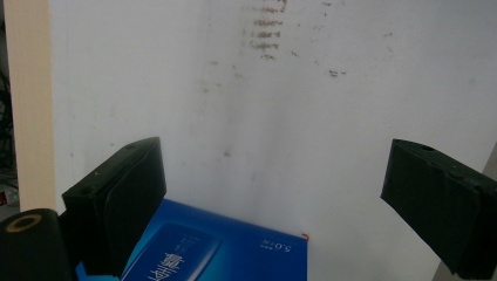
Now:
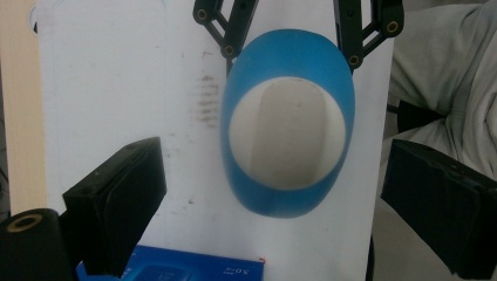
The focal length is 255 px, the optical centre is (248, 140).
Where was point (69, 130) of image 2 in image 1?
[82, 44]
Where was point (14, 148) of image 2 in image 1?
[17, 61]
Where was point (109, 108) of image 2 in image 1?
[134, 18]
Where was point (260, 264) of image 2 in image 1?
[303, 240]
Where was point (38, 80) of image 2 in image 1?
out of view
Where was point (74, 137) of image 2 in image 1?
[88, 54]
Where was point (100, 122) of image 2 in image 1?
[121, 36]
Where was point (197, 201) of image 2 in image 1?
[235, 155]
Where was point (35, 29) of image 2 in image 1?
out of view
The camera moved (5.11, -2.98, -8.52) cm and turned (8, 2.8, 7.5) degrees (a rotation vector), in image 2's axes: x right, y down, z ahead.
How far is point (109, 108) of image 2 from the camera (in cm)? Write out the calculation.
Same point in image 1: (134, 18)
Lens distortion: small
Corrected for the turn = (134, 18) rotated by (-8, -2.8, -7.5) degrees = (113, 73)
Parallax in y = 73 - 108 = -35 px
Pixels from centre = 73 - 140 = -67 px
Depth = (focal length * move down - pixels from centre * move ahead) / parallax = (255 * (-2.98) - (-67) * (-8.52)) / (-35) = (-759.9 - 570.84) / (-35) = -1330.74 / (-35) = 38.0 cm
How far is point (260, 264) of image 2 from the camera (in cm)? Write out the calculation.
Same point in image 1: (303, 240)
Lens distortion: small
Corrected for the turn = (303, 240) rotated by (-8, -2.8, -7.5) degrees = (309, 274)
Parallax in x = 309 - 260 = 49 px
Pixels from centre = 309 - 248 = 61 px
Depth = (focal length * move right - pixels from centre * move ahead) / parallax = (255 * 5.11 - 61 * (-8.52)) / 49 = (1303.05 - (-519.72)) / 49 = 1822.77 / 49 = 37.2 cm
